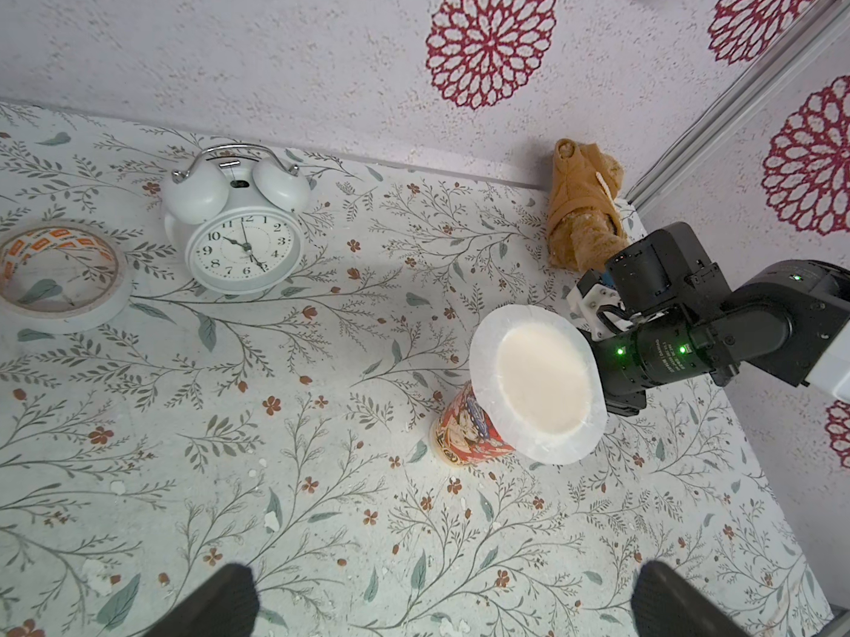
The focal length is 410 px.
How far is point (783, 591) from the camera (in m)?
0.542
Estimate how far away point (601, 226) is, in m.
0.572
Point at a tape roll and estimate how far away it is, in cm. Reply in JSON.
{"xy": [58, 276], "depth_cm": 35.2}
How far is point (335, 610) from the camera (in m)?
0.336
